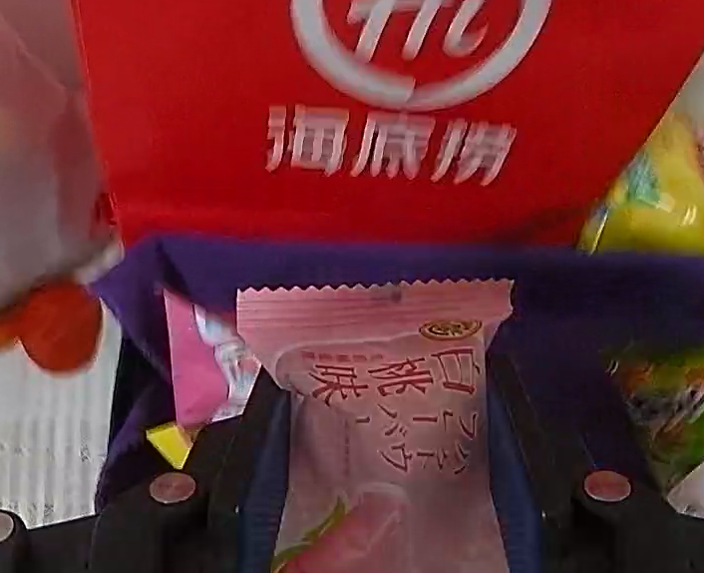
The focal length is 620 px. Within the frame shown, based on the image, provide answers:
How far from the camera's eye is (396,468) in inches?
4.21

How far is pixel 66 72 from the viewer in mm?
283

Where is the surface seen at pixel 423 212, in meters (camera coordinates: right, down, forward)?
(0.031, -0.032, 0.261)

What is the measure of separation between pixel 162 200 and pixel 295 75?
84 millimetres

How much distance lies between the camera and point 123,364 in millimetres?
224

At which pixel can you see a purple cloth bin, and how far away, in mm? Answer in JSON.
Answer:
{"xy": [647, 311], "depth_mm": 301}

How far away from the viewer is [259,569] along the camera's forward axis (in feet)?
0.266

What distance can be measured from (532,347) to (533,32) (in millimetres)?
154

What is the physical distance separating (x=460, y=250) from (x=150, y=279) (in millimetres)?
137

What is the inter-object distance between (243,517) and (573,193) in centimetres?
22.6

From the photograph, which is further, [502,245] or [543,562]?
[502,245]

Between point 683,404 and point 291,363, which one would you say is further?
point 683,404

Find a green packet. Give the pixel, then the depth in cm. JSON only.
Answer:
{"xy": [672, 391], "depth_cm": 24.6}

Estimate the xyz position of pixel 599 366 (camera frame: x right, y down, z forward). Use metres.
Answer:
(0.121, 0.042, 0.284)

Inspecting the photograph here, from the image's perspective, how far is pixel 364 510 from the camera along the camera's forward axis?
0.105 meters

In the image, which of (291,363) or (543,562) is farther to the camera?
(291,363)

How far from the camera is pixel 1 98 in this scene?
0.672 ft

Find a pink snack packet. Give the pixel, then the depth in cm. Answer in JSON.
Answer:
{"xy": [388, 451], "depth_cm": 10.9}

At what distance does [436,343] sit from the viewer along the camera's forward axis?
11.8cm

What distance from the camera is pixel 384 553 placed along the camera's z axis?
100 millimetres
